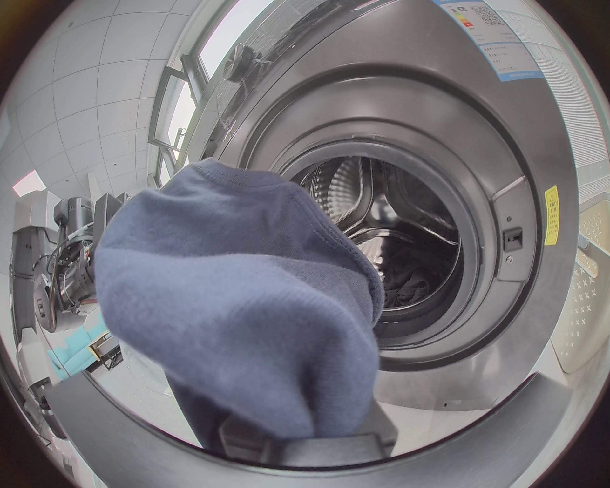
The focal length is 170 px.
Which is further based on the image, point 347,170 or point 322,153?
point 347,170

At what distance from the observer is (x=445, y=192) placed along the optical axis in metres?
0.119

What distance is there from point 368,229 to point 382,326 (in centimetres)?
28.1

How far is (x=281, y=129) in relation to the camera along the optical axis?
0.186 m

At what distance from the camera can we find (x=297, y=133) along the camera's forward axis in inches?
7.10

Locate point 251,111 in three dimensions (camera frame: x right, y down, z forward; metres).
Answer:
(-0.075, -0.184, 0.187)

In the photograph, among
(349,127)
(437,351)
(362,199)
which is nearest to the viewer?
(349,127)

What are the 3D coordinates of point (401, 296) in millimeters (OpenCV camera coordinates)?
(193, 109, 296)

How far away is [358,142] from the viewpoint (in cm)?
14.6

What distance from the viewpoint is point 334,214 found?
527 mm

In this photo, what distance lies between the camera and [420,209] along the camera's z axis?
0.360m

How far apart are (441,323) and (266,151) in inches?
13.44

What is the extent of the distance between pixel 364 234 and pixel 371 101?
0.397 m

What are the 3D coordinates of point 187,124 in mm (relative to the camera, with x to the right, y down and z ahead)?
(-1490, -1494, 1515)

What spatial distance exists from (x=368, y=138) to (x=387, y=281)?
1.069ft

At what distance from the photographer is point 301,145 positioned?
18.5 cm

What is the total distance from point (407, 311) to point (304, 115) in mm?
339

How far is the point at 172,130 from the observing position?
1746 millimetres

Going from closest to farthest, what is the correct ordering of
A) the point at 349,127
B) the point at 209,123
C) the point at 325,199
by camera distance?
the point at 349,127, the point at 209,123, the point at 325,199

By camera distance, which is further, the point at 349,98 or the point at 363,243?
the point at 363,243

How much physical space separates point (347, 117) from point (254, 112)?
133 mm

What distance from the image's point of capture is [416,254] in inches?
12.67

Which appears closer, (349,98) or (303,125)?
(349,98)
